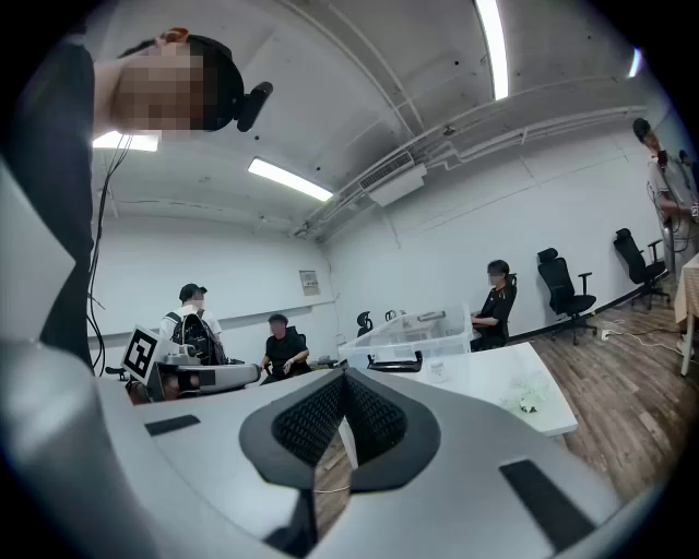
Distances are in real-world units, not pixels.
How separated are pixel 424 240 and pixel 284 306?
9.070 feet

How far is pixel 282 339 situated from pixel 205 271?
159.4 cm

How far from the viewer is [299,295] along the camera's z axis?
3.229 metres

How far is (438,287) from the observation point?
8.503 ft

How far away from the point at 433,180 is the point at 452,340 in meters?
3.188

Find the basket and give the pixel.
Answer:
(411,339)

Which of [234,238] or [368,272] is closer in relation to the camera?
[234,238]

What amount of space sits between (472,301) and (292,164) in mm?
3466

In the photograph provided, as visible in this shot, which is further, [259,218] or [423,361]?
[259,218]

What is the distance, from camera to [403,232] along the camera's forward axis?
2905 millimetres

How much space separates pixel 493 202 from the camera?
1.923m

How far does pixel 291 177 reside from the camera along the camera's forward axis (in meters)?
1.722

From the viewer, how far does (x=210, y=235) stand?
2155 millimetres

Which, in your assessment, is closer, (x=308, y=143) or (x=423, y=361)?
(x=423, y=361)

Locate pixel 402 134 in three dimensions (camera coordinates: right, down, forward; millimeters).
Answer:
(817, -2254, 1896)

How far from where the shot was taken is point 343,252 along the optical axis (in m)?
3.748

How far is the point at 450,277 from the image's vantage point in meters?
2.463

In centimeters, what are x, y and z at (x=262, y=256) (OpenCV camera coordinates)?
(-155.6, -54.6, 281.5)
